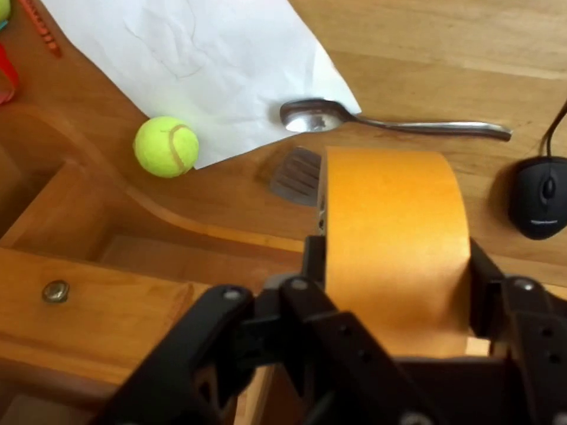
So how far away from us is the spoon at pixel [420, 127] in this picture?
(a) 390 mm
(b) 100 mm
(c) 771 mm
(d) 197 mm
(a) 390 mm
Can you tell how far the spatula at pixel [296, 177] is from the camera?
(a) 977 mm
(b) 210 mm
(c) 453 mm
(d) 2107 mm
(c) 453 mm
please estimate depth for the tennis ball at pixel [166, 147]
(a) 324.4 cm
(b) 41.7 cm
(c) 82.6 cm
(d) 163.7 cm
(b) 41.7 cm
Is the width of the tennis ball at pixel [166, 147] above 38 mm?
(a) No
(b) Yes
(b) Yes
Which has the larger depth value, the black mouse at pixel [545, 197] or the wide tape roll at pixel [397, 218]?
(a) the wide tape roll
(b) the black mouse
(b) the black mouse
